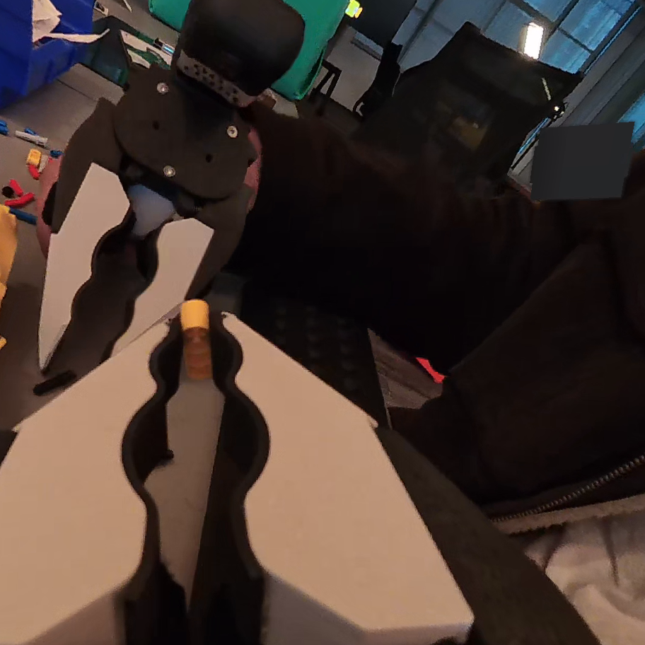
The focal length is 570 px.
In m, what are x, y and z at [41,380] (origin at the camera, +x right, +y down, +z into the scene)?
(-0.133, 0.027, 0.243)

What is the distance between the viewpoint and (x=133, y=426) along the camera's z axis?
90mm

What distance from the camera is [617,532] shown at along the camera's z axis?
0.333 m

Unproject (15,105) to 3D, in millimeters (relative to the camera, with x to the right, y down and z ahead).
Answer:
(-271, -188, 468)

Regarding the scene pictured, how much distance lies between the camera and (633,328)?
32.9 cm

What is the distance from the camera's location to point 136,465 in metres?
0.086

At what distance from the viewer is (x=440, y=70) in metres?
1.477

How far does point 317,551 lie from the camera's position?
0.240 ft

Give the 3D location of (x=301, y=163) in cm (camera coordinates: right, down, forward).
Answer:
(-1.9, -9.7, 37.1)

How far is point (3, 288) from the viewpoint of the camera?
208 millimetres

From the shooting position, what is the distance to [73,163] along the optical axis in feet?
0.840

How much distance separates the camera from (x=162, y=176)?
0.275 m
